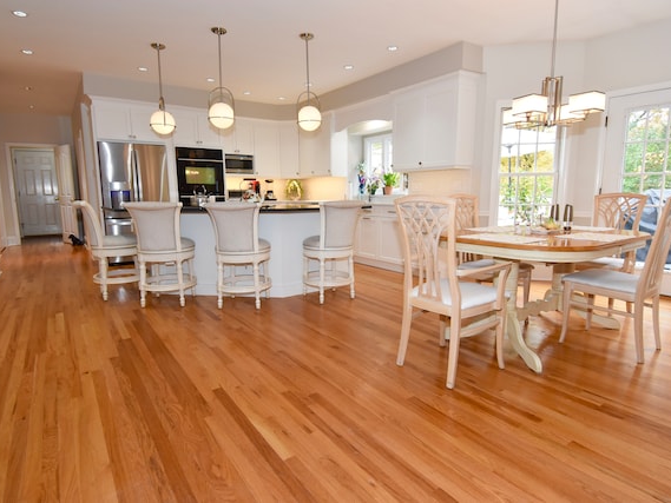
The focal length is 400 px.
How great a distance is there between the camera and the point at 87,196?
22.1 feet

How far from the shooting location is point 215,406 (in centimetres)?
204

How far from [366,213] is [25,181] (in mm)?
8817

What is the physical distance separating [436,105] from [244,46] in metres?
2.33

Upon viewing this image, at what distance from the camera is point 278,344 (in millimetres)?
2890

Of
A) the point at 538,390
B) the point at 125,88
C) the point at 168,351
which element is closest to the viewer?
the point at 538,390

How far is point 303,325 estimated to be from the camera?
3295 mm

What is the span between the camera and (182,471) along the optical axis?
157 centimetres

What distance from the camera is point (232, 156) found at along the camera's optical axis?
22.3 feet

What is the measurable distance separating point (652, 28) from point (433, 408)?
14.6 feet

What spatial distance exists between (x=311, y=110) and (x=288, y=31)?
81cm

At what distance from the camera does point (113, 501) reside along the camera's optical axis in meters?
1.42

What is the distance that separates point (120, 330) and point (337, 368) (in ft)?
6.18

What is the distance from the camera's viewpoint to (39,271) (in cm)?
553

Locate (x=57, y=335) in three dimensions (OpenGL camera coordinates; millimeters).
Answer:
(-2188, -659, -3078)

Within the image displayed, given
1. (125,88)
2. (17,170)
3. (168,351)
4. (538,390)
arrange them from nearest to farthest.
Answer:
(538,390)
(168,351)
(125,88)
(17,170)

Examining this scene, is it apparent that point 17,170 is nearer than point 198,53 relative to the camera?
No

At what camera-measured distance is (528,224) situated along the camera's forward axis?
9.54 ft

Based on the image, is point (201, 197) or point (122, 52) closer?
point (122, 52)

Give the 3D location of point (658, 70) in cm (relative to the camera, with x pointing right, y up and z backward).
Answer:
(320, 180, -398)

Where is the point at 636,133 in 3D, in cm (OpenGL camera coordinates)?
(316, 124, -422)

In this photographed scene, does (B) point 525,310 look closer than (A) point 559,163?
Yes

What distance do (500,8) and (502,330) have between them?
297 centimetres
